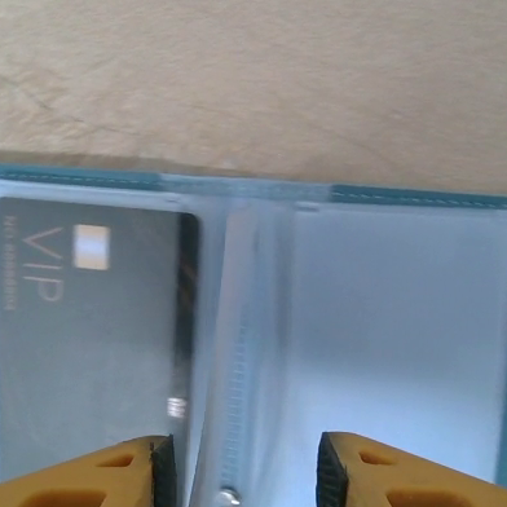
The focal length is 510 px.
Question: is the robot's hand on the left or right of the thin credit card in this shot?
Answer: Right.

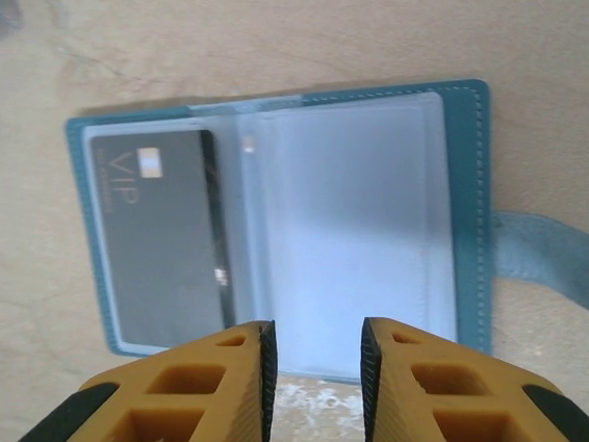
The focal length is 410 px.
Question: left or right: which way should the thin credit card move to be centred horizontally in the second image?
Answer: Right.

